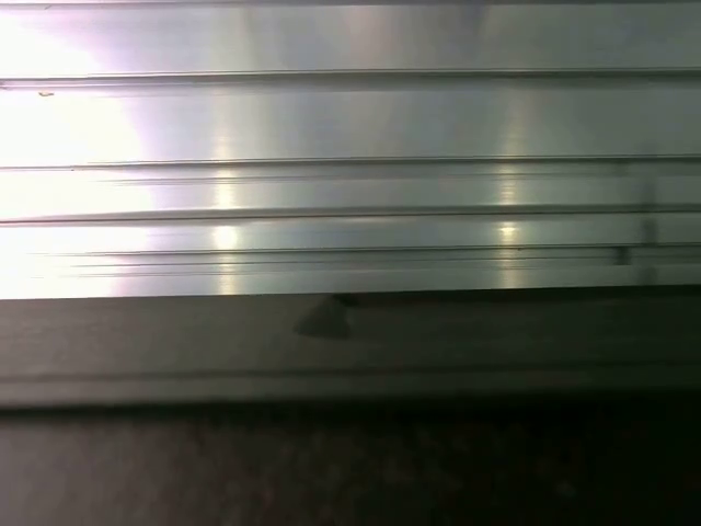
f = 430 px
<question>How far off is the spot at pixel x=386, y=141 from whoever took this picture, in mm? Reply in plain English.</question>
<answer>Seen from the camera, the spot at pixel x=386, y=141 lies at a depth of 195 millimeters.</answer>
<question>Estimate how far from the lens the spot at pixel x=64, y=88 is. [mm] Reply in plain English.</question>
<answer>From where the picture was taken, the spot at pixel x=64, y=88 is about 195 millimeters away.</answer>
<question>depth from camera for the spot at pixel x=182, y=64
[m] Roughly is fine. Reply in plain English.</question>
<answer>In camera coordinates, the spot at pixel x=182, y=64 has a depth of 0.19 meters.</answer>
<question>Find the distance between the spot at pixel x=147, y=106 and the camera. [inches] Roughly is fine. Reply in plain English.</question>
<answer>The distance between the lens and the spot at pixel x=147, y=106 is 8 inches.</answer>
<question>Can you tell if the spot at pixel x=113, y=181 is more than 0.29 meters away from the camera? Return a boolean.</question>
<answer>False</answer>
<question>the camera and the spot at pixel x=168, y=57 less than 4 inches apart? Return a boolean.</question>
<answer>False</answer>
